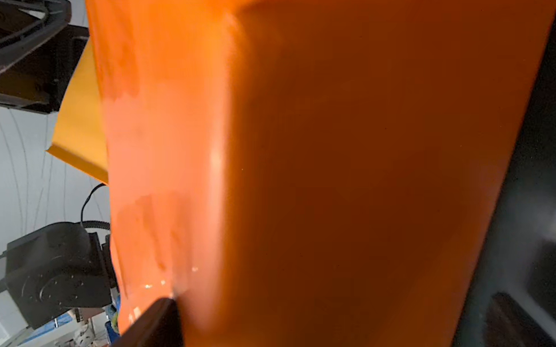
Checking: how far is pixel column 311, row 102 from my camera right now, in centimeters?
Close to 5.3 cm.
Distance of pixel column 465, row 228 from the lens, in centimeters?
It's roughly 9.8 cm from the lens.
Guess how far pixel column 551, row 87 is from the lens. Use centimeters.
About 7.9 cm from the camera.
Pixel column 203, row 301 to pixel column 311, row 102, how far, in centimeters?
It's about 4.9 cm.
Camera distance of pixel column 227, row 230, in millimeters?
68 mm from the camera.
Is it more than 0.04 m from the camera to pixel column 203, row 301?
yes
